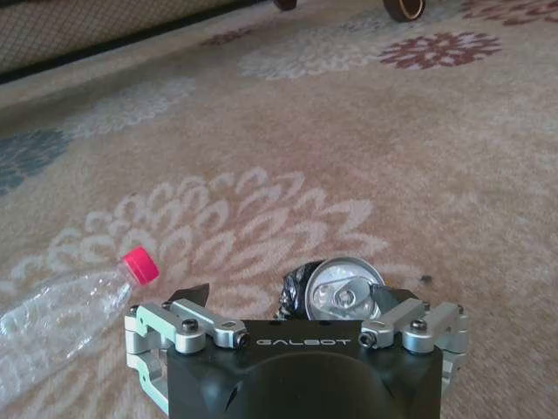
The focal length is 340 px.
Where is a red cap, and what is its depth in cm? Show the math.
Pixel: (140, 265)
Edges: (131, 251), (152, 281)
Size in pixels = √((152 - 131)² + (281 - 251)²) = 37 px
True size ≈ 3.1 cm
Depth = focal length · true size / size in pixels = 340 · 3.1 / 37 = 28.5 cm
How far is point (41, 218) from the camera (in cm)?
46.3
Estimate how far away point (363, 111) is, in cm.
50.4
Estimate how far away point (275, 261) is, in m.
0.311
